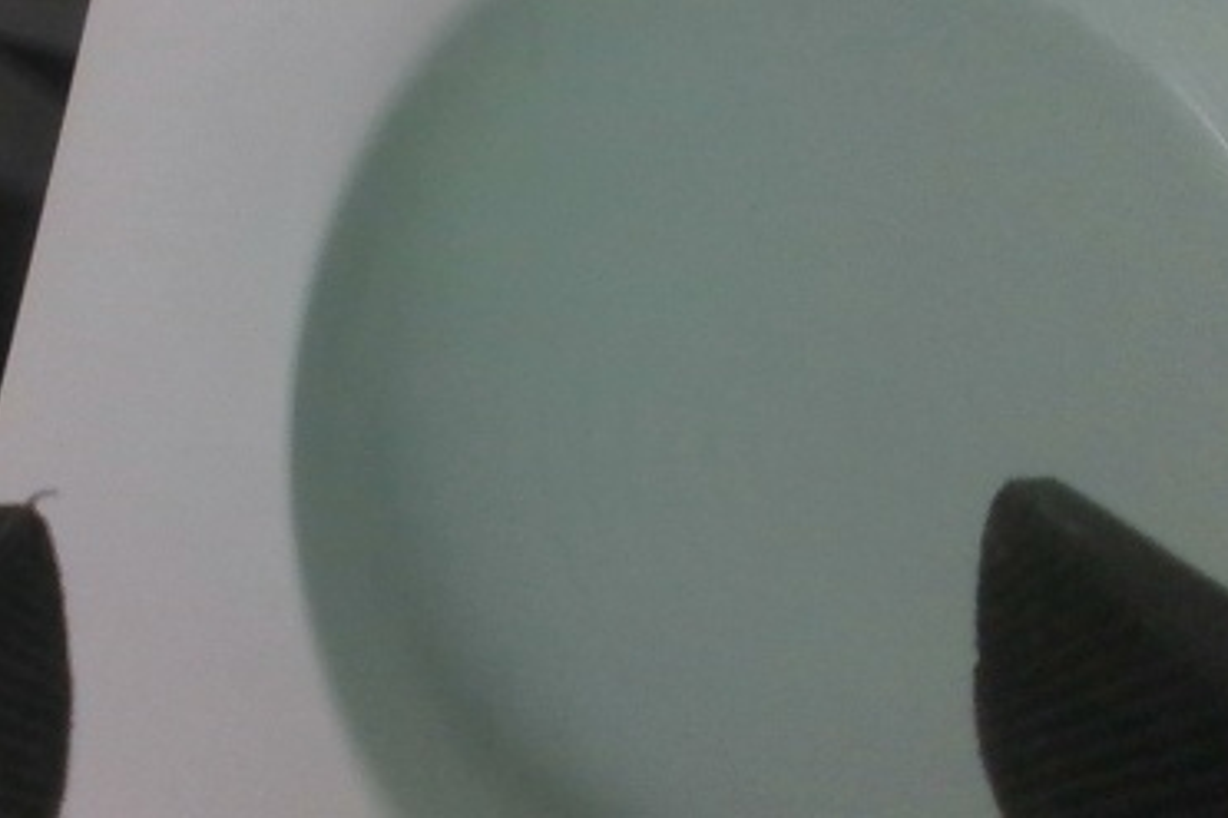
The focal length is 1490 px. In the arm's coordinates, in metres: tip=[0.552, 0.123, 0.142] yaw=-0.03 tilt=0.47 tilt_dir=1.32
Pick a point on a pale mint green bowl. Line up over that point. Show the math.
Pale mint green bowl: pixel (862, 216)
Going straight down, the gripper lands at: (425, 461)
Gap right in the picture ≈ 0.078 m
Gap up in the picture ≈ 0.038 m
Picture right, in the arm's axes = (cos(yaw), sin(yaw)) = (cos(-0.03), sin(-0.03)) = (1.000, -0.030)
Picture up, in the arm's axes = (-sin(yaw), cos(yaw)) = (0.030, 1.000)
Move = gap right · picture right + gap up · picture up = 0.078 · (1.000, -0.030) + 0.038 · (0.030, 1.000) = (0.079, 0.036) m
Target = tip + move = (0.552, 0.123) + (0.079, 0.036) = (0.631, 0.159) m
Distance to move = √(0.079² + 0.036²) = 0.087 m
Lined up to begin with (within 0.02 m)? 0.087 ≥ 0.02, so no
